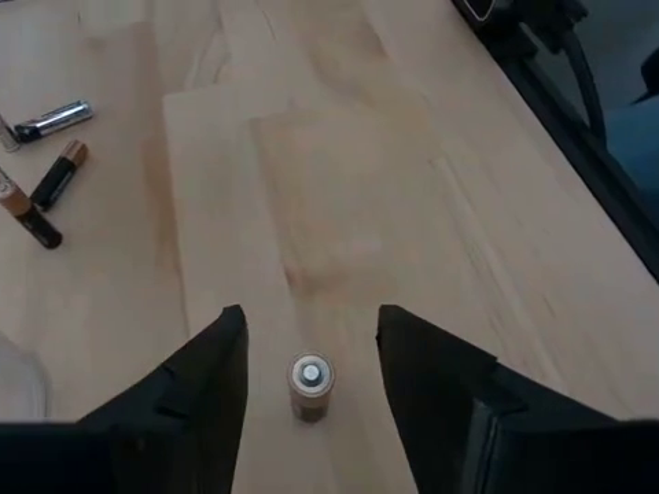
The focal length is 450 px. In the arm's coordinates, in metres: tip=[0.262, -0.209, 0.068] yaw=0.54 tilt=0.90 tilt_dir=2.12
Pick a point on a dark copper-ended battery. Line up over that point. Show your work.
Dark copper-ended battery: pixel (312, 371)
Where the gripper would land: (301, 362)
Error right in the image ≈ 0.003 m
Error up in the image ≈ -0.003 m
Image right, in the arm's axes = (cos(yaw), sin(yaw)) = (cos(0.54), sin(0.54)) = (0.858, 0.514)
Image up, in the arm's axes = (-sin(yaw), cos(yaw)) = (-0.514, 0.858)
Move = error right × image right + error up × image up = 0.003 × (0.858, 0.514) + (-0.003) × (-0.514, 0.858) = (0.004, -0.001) m
Goal = tip + move = (0.262, -0.209) + (0.004, -0.001) = (0.266, -0.210) m
Distance to move = √(0.004² + (-0.001)²) = 0.004 m
Lined up to begin with (within 0.02 m)? 0.004 < 0.02, so yes
